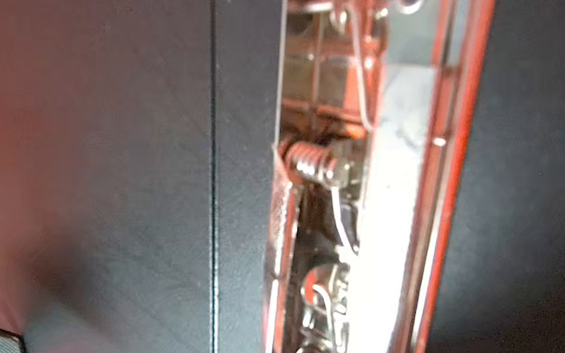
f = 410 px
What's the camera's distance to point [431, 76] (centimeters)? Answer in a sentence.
From where the picture was taken, point [431, 76] is about 6.3 cm away.
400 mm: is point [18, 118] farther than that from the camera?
no
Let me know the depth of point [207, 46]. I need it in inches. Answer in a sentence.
The distance from the camera to point [207, 46] is 3.6 in.
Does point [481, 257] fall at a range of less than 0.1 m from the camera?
yes
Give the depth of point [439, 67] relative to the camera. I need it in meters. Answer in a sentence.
From where the picture was taken, point [439, 67] is about 0.064 m away.
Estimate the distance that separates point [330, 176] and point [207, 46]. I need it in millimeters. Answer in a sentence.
The estimated distance from point [207, 46] to point [330, 176] is 42 mm.
